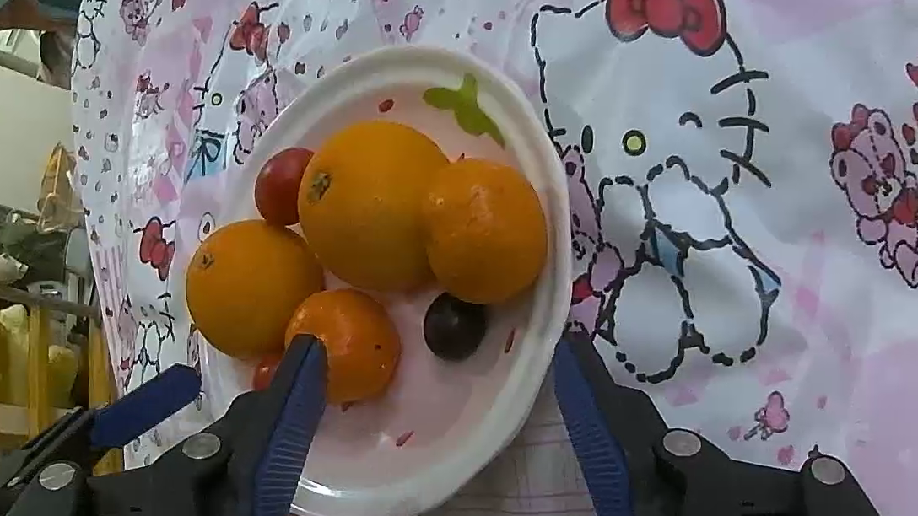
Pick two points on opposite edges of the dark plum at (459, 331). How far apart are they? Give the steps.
Physical size ≈ 2.1 cm
Opposite edges: (424, 319), (481, 339)
Apparent size = √((481 - 424)² + (339 - 319)²) = 60 px
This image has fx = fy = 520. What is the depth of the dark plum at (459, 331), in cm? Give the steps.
Depth = focal length × physical size / apparent size = 520 × 2.1 / 60 = 18.2 cm
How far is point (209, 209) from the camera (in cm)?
29.0
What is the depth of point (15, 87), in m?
1.858
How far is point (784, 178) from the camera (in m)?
0.122
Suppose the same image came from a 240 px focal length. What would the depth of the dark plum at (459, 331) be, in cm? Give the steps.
Depth = focal length × physical size / apparent size = 240 × 2.1 / 60 = 8.4 cm
